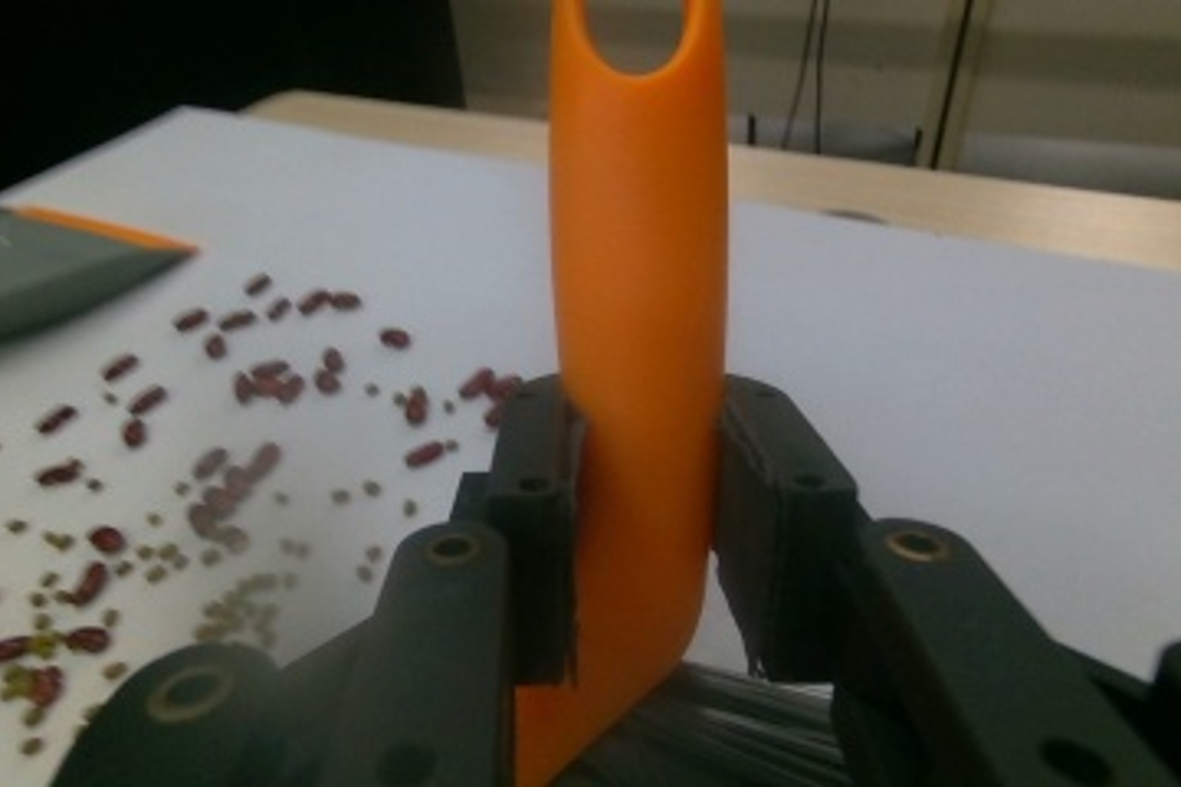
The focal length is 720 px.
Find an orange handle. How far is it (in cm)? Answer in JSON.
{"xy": [638, 142], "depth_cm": 7.7}
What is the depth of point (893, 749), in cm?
6.3
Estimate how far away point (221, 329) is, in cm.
34.0
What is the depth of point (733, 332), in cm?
29.0
